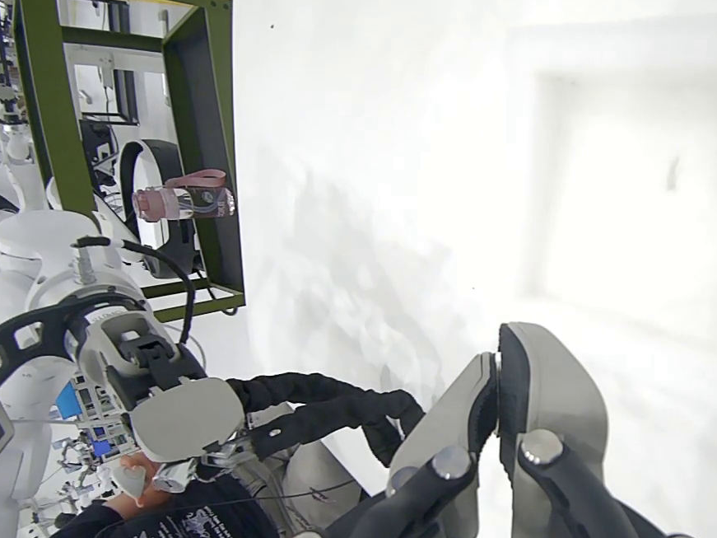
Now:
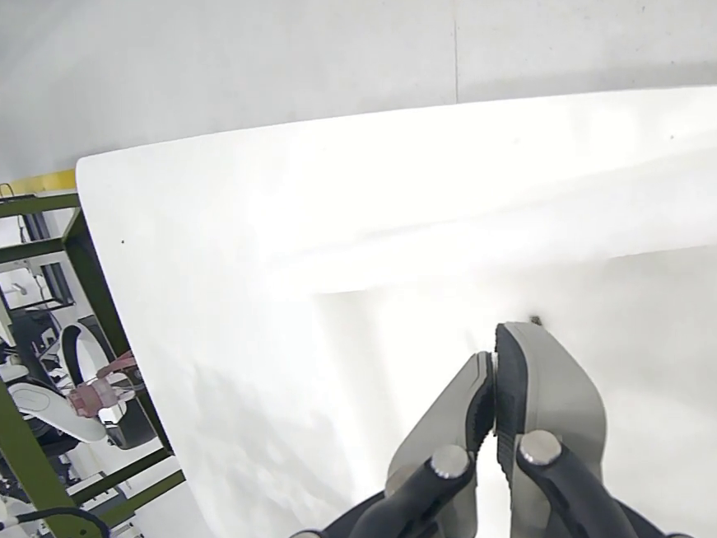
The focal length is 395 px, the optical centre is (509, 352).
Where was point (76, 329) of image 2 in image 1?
[139, 147]
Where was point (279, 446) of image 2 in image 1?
[374, 271]
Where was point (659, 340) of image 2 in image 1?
out of view
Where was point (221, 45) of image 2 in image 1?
out of view
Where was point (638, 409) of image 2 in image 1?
out of view
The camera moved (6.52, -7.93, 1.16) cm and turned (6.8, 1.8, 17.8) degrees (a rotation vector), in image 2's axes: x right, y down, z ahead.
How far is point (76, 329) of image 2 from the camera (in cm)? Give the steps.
Match in image 1: (139, 147)
Lens distortion: too large to triangulate
Depth by eye: about 189.7 cm
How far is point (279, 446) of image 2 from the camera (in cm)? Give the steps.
Match in image 1: (374, 271)
Lens distortion: small
Without the rotation = (374, 271) rotated by (-6.8, -1.8, -17.8) degrees = (350, 364)
Shift in y = 364 - 446 = -82 px
Pixels from centre = 364 - 352 = 12 px
Depth = (focal length * move down - pixels from centre * move ahead) / shift = (395 * (-7.93) - 12 * 1.16) / (-82) = (-3132.35 - 13.92) / (-82) = -3146.27 / (-82) = 38.4 cm
